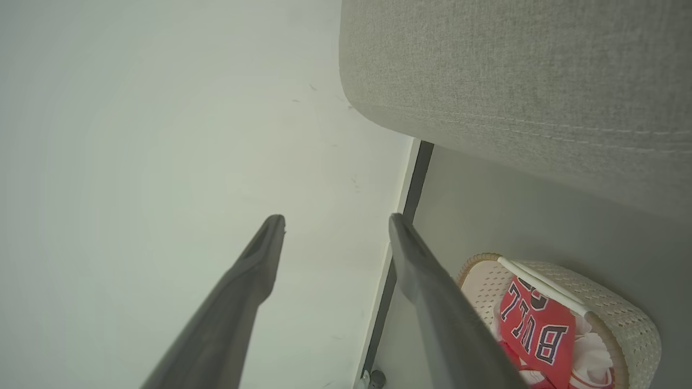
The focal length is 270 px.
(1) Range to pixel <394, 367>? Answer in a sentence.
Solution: From the lens, pixel <394, 367> is about 899 millimetres away.
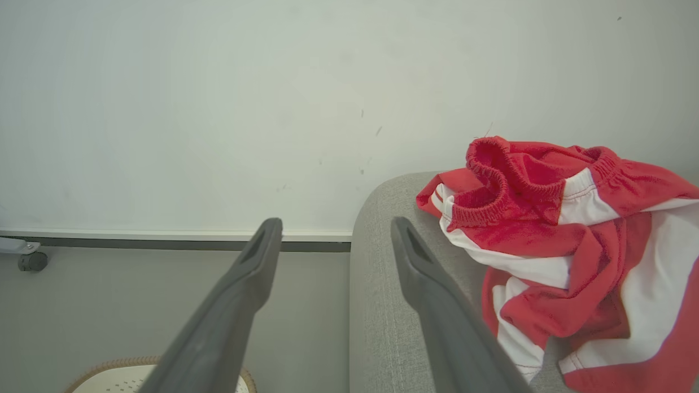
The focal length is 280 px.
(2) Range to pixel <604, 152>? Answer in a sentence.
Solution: From the lens, pixel <604, 152> is about 201 millimetres away.
